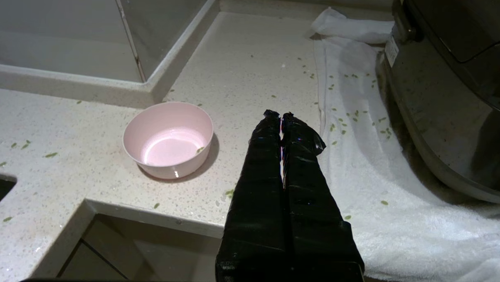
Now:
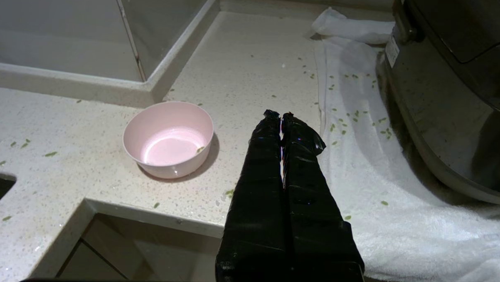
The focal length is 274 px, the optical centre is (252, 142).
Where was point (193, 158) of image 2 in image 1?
[193, 159]
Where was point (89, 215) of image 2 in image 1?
[89, 216]
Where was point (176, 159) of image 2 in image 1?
[175, 160]
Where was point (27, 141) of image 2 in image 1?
[27, 142]
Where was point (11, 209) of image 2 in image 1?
[12, 210]
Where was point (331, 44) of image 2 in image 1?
[331, 44]
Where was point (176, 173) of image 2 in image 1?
[176, 174]
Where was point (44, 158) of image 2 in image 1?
[45, 159]
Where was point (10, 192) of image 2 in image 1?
[10, 193]
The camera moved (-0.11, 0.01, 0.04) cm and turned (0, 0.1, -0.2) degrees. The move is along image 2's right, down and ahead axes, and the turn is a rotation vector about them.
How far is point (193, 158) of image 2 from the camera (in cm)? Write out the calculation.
Match in image 1: (193, 159)
Lens distortion: small
With the camera's turn undone = (193, 159) rotated by (0, -0.1, 0.2) degrees = (192, 159)
Parallax in x = 192 - 193 = -1 px, too small to triangulate
Depth by eye ≈ 35.4 cm
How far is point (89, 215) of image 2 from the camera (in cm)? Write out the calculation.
Match in image 1: (89, 216)
Lens distortion: small
With the camera's turn undone = (89, 216) rotated by (0, -0.1, 0.2) degrees = (88, 216)
Parallax in x = 88 - 89 = -1 px, too small to triangulate
Depth by eye ≈ 37.4 cm
